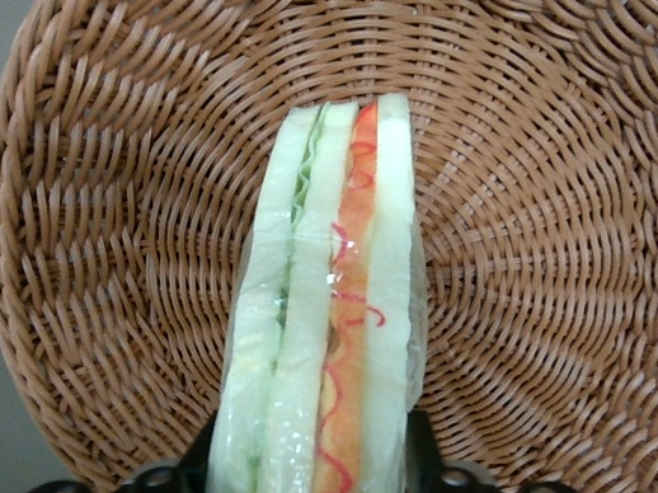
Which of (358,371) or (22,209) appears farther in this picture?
(22,209)

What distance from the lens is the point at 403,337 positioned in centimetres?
13.0

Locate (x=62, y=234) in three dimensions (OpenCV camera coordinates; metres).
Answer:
(-0.104, -0.004, 0.201)

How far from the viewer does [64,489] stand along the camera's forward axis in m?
0.109

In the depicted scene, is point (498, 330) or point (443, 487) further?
point (498, 330)

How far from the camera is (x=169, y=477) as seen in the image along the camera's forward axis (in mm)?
115

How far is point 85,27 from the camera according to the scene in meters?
0.172

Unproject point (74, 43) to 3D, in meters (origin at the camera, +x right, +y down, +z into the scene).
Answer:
(-0.085, -0.068, 0.174)

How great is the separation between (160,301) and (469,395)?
145 millimetres

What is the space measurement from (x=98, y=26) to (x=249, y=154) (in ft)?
0.216

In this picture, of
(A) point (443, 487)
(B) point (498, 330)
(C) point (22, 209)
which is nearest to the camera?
(A) point (443, 487)

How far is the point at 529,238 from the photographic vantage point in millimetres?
196

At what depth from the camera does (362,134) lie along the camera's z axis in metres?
0.167

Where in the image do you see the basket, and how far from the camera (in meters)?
[586, 217], 0.192 meters

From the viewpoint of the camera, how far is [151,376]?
0.226 meters

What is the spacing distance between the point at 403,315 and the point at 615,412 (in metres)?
0.133

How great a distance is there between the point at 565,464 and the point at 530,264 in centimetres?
9.1

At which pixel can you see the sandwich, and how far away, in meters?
(325, 346), 0.128 meters

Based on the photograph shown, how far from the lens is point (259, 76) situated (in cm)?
20.3
